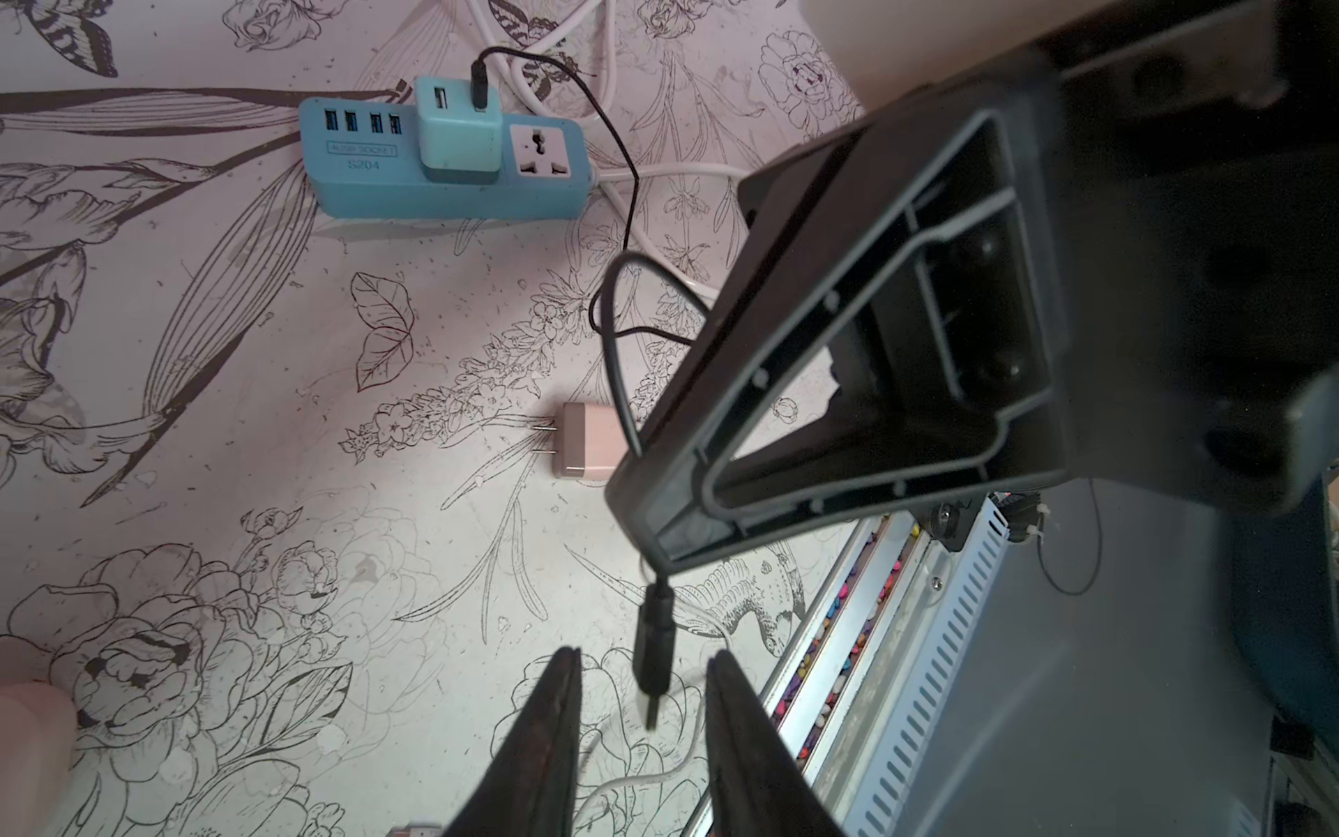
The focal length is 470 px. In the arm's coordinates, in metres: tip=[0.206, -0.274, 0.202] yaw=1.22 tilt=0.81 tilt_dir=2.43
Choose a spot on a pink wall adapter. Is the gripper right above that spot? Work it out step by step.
Pink wall adapter: pixel (588, 449)
Where the gripper would land: (528, 598)
Offset right in the picture ~ 0.024 m
Offset up in the picture ~ 0.077 m
Picture right, in the arm's axes = (cos(yaw), sin(yaw)) = (cos(1.22), sin(1.22)) = (0.344, 0.939)
Picture up, in the arm's axes = (-sin(yaw), cos(yaw)) = (-0.939, 0.344)
Move = offset right * picture right + offset up * picture up = 0.024 * (0.344, 0.939) + 0.077 * (-0.939, 0.344) = (-0.064, 0.049) m
New position = tip + move = (0.206, -0.274) + (-0.064, 0.049) = (0.142, -0.225) m
Distance to move = sqrt((-0.064)**2 + 0.049**2) = 0.081 m
Lined up (within 0.02 m)? 0.081 >= 0.02, so no
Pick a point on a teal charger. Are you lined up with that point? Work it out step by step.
Teal charger: pixel (460, 137)
Where the gripper would land: (528, 598)
Offset right in the picture ~ -0.057 m
Offset up in the picture ~ 0.214 m
Picture right, in the arm's axes = (cos(yaw), sin(yaw)) = (cos(1.22), sin(1.22)) = (0.344, 0.939)
Picture up, in the arm's axes = (-sin(yaw), cos(yaw)) = (-0.939, 0.344)
Move = offset right * picture right + offset up * picture up = -0.057 * (0.344, 0.939) + 0.214 * (-0.939, 0.344) = (-0.221, 0.020) m
New position = tip + move = (0.206, -0.274) + (-0.221, 0.020) = (-0.015, -0.254) m
Distance to move = sqrt((-0.221)**2 + 0.020**2) = 0.222 m
Lined up (within 0.02 m)? 0.222 >= 0.02, so no
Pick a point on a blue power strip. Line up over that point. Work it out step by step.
Blue power strip: pixel (362, 181)
Where the gripper would land: (528, 598)
Offset right in the picture ~ -0.106 m
Offset up in the picture ~ 0.204 m
Picture right, in the arm's axes = (cos(yaw), sin(yaw)) = (cos(1.22), sin(1.22)) = (0.344, 0.939)
Picture up, in the arm's axes = (-sin(yaw), cos(yaw)) = (-0.939, 0.344)
Move = offset right * picture right + offset up * picture up = -0.106 * (0.344, 0.939) + 0.204 * (-0.939, 0.344) = (-0.228, -0.029) m
New position = tip + move = (0.206, -0.274) + (-0.228, -0.029) = (-0.022, -0.303) m
Distance to move = sqrt((-0.228)**2 + (-0.029)**2) = 0.230 m
Lined up already (within 0.02 m)? 0.230 >= 0.02, so no
